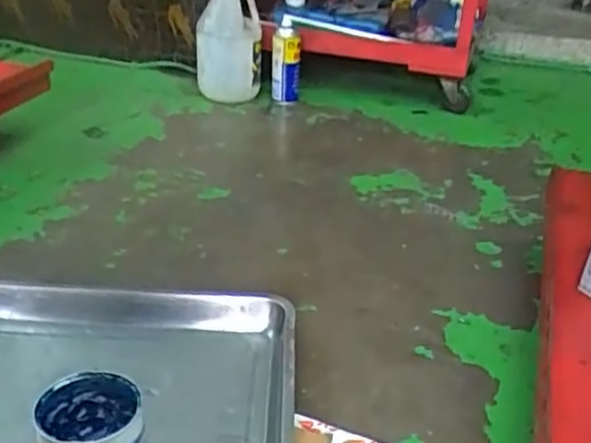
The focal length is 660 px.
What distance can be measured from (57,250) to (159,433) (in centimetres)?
45.4

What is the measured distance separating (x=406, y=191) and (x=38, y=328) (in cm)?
69.4

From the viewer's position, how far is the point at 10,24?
191.2cm

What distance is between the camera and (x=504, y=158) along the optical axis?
1.365 m

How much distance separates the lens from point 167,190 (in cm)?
123.8

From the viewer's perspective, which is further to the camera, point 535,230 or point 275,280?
point 535,230

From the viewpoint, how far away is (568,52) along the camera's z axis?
1.874 m

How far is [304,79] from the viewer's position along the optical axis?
5.483 ft

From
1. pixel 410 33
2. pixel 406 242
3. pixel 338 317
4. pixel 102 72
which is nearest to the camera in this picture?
pixel 338 317

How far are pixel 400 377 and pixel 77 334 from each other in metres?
0.421

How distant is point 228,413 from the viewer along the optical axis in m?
0.746

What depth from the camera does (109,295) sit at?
0.877 m

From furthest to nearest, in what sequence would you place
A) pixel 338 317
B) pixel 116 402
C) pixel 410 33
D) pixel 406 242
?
pixel 410 33, pixel 406 242, pixel 338 317, pixel 116 402

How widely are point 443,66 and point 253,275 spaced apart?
2.570 ft

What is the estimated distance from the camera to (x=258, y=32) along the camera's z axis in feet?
5.111

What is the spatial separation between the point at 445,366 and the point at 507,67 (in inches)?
49.55

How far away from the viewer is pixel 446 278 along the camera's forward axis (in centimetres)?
102.9

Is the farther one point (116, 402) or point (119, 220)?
point (119, 220)

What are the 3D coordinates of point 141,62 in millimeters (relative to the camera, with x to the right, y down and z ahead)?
(-418, -428, 1844)

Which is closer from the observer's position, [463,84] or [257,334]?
[257,334]

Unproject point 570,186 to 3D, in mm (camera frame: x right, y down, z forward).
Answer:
(378, -48, 912)

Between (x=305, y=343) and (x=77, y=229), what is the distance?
0.466 meters

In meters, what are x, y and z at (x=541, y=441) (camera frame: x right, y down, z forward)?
(0.207, 0.185, 0.545)
